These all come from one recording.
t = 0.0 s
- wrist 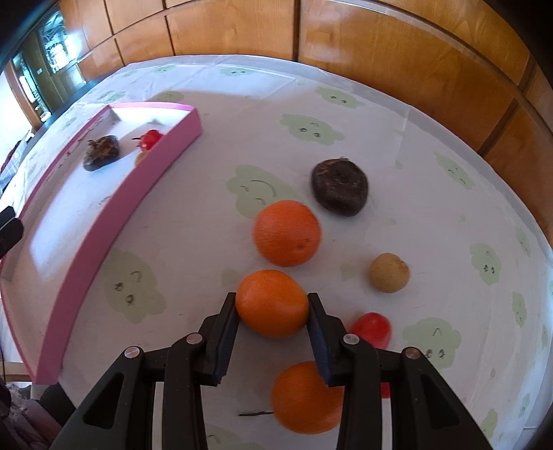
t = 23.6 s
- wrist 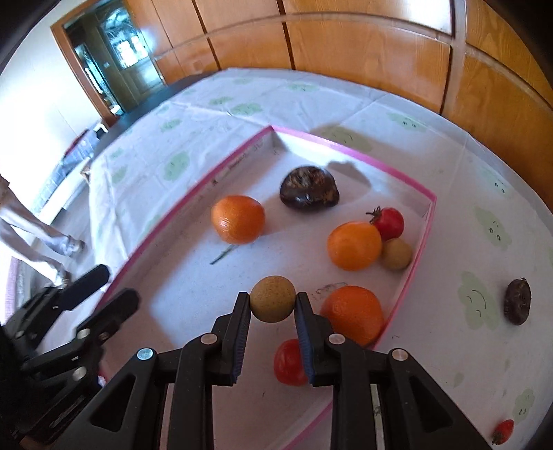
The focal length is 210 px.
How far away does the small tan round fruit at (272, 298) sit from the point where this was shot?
4.3 inches
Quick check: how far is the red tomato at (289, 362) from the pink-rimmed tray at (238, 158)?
7.3 inches
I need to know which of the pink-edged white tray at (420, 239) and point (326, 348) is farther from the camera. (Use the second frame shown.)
The pink-edged white tray at (420, 239)
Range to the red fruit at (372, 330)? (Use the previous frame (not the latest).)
4.0 inches
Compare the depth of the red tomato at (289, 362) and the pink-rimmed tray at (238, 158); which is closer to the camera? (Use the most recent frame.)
The red tomato
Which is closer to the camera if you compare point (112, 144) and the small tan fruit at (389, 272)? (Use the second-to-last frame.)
The small tan fruit at (389, 272)
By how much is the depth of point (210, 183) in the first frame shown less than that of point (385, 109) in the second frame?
3.4 inches
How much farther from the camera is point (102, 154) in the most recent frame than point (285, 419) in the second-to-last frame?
13.9 inches
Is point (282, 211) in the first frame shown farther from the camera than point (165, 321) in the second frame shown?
No
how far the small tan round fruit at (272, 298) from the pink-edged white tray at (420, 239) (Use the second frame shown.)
4.8 inches
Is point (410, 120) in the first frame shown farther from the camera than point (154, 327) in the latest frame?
Yes
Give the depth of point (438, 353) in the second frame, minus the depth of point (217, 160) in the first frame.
-2.6 inches
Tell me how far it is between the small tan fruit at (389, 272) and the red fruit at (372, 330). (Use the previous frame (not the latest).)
1.5 inches
